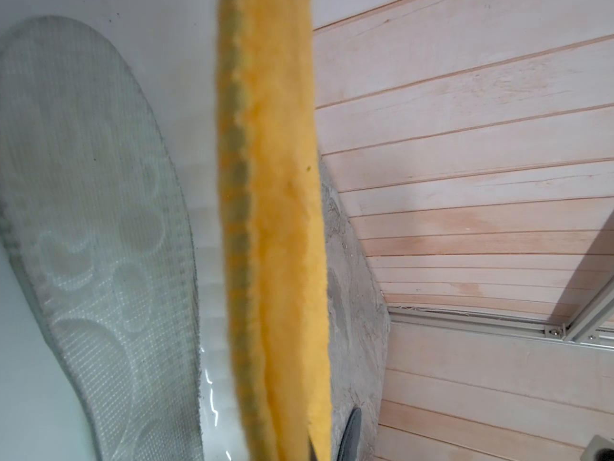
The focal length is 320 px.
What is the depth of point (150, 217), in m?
0.17
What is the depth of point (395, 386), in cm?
78.8
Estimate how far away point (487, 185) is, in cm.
41.5
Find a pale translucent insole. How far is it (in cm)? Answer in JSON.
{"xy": [86, 200], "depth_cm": 13.9}
